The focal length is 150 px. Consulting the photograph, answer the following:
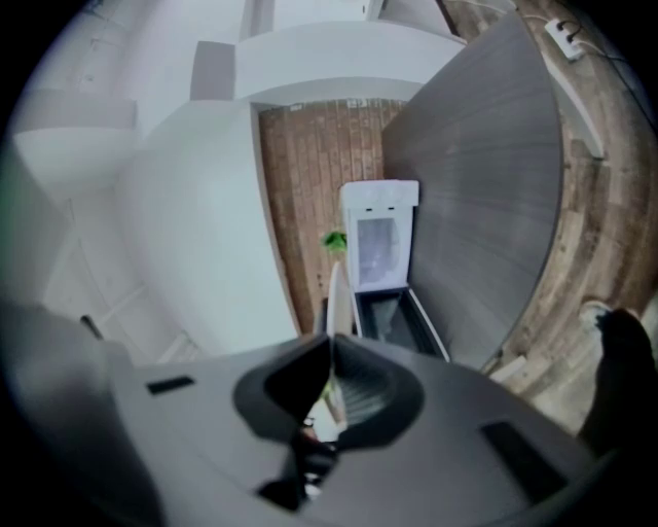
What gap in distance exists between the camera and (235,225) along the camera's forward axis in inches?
30.32

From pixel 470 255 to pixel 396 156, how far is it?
519 millimetres

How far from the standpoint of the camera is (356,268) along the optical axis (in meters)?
0.59

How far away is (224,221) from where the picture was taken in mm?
760

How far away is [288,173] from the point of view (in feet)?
2.54

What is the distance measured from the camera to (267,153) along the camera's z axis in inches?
28.64

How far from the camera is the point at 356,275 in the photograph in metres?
0.60

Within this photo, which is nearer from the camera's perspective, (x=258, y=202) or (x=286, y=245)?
(x=258, y=202)

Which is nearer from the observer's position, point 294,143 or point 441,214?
point 441,214

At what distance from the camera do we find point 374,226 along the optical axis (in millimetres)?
771

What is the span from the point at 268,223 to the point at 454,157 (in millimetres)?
825

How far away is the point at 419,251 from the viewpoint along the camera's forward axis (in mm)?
502

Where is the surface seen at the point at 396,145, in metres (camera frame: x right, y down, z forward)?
(0.272, -0.487, 0.539)

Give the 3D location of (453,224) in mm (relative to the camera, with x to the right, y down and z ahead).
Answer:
(301, -89, 320)

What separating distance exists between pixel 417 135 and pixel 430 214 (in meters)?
0.27

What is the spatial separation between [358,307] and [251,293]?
0.76 m

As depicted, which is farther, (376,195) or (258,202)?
(258,202)
